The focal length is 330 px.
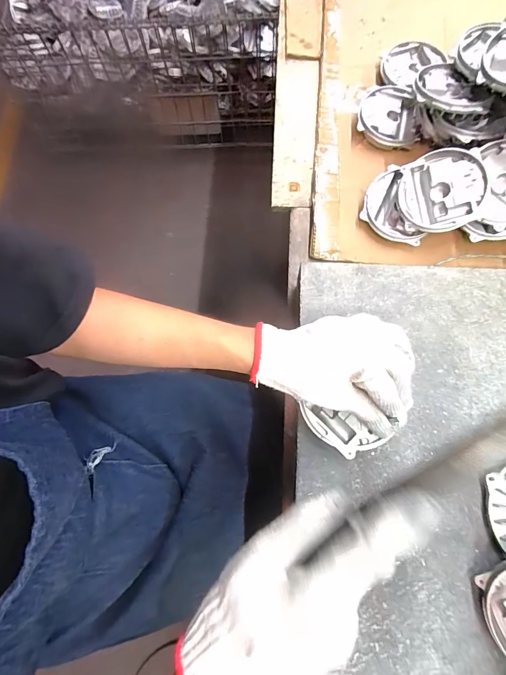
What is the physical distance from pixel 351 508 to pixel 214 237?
131.7 cm

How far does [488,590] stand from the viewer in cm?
30.8

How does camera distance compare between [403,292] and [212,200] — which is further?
[212,200]

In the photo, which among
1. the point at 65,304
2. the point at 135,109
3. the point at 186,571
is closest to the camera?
the point at 65,304

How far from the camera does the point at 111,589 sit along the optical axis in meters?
0.395

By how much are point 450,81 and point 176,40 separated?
1013mm

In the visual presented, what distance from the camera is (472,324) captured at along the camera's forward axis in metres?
0.394

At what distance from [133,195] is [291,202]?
3.773ft

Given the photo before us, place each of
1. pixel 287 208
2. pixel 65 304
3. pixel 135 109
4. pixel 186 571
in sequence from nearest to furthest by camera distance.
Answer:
1. pixel 65 304
2. pixel 186 571
3. pixel 287 208
4. pixel 135 109

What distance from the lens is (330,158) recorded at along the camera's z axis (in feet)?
1.788

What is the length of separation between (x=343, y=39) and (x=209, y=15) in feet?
2.154

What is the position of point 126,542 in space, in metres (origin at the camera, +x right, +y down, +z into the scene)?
(-0.151, 0.244, 0.399)

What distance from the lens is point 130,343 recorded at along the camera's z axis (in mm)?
330

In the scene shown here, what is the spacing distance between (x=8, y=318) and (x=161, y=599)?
1.221 feet

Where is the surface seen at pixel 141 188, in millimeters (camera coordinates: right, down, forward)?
(-476, -637, 1429)

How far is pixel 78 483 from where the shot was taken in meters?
0.284

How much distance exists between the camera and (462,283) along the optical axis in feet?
1.336

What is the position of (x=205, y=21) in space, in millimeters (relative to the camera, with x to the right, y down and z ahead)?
(-142, -955, 1012)

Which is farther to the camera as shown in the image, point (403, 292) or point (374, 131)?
point (374, 131)

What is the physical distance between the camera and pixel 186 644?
0.726 ft

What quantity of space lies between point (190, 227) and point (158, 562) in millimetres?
1271

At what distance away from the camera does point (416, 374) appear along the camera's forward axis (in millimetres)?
381

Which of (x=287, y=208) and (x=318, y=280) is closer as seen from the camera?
(x=318, y=280)
